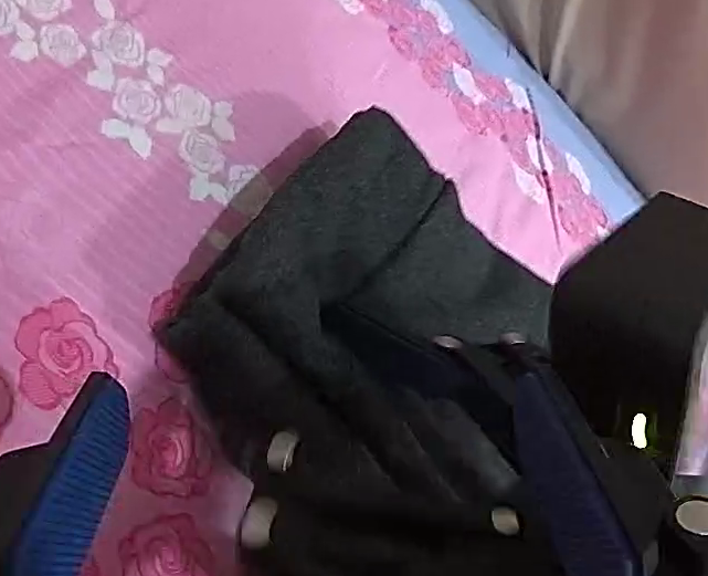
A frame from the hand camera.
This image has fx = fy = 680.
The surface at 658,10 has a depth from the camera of 51.3 cm.
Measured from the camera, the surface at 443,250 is 29.5 cm away.
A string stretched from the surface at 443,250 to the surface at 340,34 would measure 17.2 cm.
